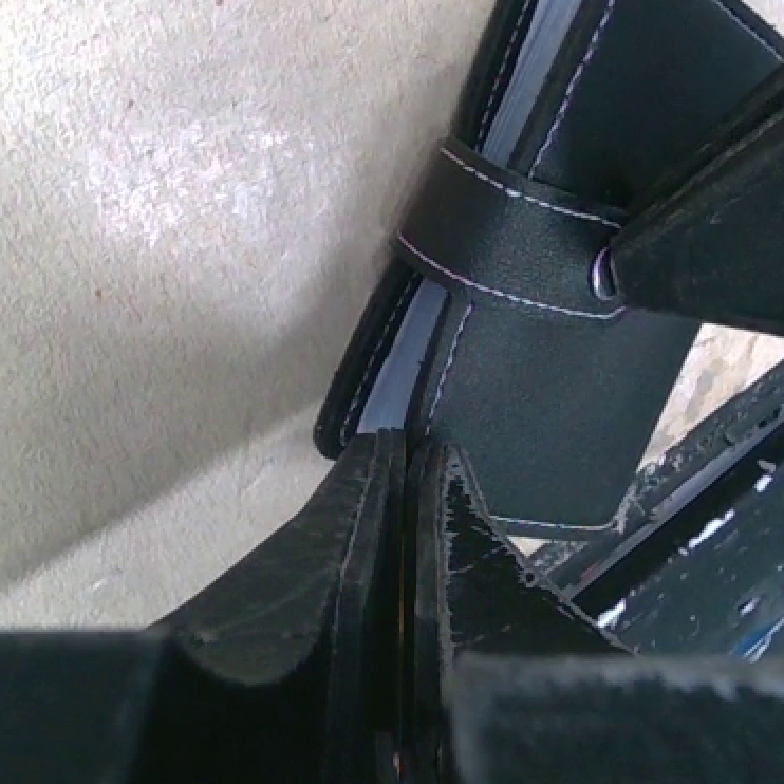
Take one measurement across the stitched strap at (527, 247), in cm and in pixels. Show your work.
Physical span ≈ 3.2 cm
Endpoints: (415, 197), (591, 275)
Apparent span = √((591 - 415)² + (275 - 197)²) = 193 px
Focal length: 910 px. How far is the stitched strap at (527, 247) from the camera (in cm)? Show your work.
Distance = focal length × physical span / apparent span = 910 × 3.2 / 193 = 15.1 cm
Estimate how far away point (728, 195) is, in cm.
13.0
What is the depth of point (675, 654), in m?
0.27
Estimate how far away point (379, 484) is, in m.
0.12
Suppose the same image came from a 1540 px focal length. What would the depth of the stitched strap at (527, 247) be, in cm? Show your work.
Distance = focal length × physical span / apparent span = 1540 × 3.2 / 193 = 25.5 cm
